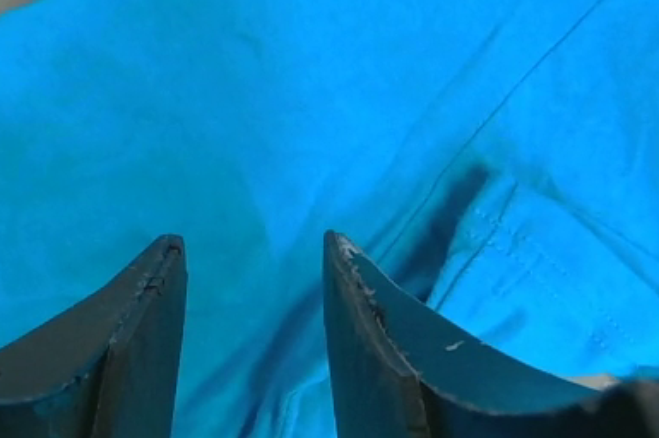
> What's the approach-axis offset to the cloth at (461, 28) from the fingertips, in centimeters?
6.5
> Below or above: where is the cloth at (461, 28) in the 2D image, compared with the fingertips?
above
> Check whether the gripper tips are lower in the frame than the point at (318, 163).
yes
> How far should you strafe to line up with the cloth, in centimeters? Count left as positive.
-5.7
